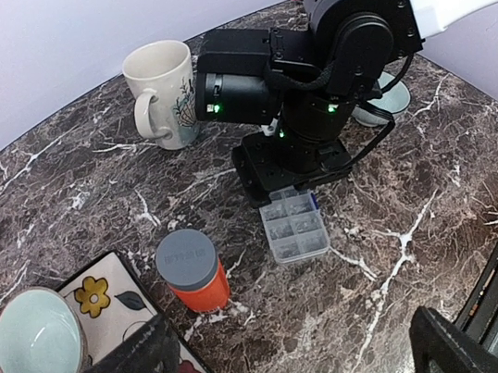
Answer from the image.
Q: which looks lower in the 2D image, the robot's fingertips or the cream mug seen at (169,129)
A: In the 2D image, the robot's fingertips appear lower than the cream mug seen at (169,129).
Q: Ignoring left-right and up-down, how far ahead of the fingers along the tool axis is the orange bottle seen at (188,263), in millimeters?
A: Approx. 121 mm.
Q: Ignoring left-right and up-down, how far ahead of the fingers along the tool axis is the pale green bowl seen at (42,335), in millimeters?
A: Approx. 75 mm.
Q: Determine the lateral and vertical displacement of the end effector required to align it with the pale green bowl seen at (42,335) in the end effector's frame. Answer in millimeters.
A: Shift 267 mm to the left and 177 mm down.
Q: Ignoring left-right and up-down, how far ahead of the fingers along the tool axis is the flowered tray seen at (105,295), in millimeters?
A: Approx. 149 mm.
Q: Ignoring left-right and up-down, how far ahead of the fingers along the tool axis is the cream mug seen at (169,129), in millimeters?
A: Approx. 332 mm.
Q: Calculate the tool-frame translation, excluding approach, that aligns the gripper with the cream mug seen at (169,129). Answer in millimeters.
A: Aligning the claw with the cream mug seen at (169,129) in the tool frame takes 166 mm to the left and 38 mm down.
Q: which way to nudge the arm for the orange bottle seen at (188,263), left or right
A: Left!
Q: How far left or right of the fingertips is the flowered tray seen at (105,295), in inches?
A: Probably 8.3 in to the left.
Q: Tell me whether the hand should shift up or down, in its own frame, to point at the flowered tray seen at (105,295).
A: In the gripper's frame, the vertical direction toward the flowered tray seen at (105,295) is down.
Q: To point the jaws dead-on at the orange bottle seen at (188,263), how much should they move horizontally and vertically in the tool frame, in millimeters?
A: In the tool frame, pointing the fingers straight at the orange bottle seen at (188,263) calls for a shift of 83 mm to the left and 82 mm down.
